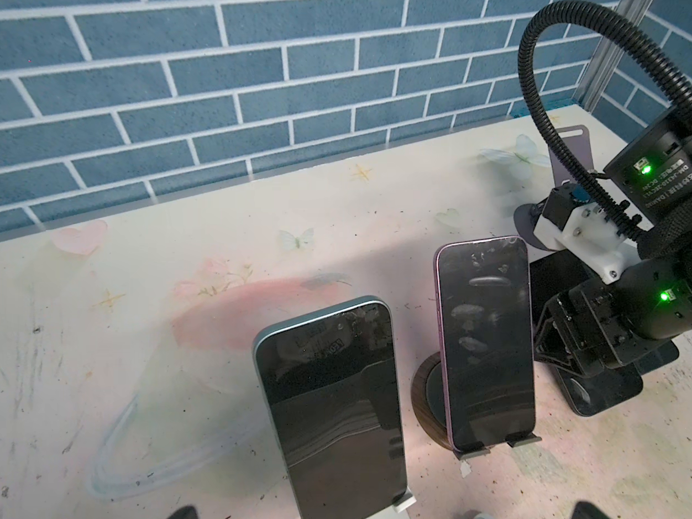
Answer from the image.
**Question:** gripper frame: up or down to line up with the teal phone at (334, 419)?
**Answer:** For pointing at the teal phone at (334, 419), the required vertical shift in the tool frame is down.

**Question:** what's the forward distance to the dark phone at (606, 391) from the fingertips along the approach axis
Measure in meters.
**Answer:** 0.220 meters from the fingertips.

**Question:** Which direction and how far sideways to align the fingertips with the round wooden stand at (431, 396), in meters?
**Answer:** Roughly 0.043 meters to the right for the round wooden stand at (431, 396).

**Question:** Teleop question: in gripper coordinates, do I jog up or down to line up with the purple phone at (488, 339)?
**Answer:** For pointing at the purple phone at (488, 339), the required vertical shift in the end effector's frame is down.

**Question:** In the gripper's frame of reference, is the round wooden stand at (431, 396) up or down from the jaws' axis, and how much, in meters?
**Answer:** For the arm to point straight at the round wooden stand at (431, 396), its up/down shift in gripper coordinates is 0.134 meters down.

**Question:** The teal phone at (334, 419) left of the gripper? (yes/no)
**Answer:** yes

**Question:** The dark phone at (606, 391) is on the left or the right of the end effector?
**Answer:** Easy: right.

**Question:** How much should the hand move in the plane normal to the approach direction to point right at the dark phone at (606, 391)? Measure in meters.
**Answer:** To center the dark phone at (606, 391) on the tool axis, the gripper moves 0.216 meters to the right and 0.150 meters down.

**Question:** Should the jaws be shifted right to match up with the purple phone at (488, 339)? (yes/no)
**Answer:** yes

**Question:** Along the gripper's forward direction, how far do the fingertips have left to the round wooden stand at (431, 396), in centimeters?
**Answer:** 19.5 centimeters more.

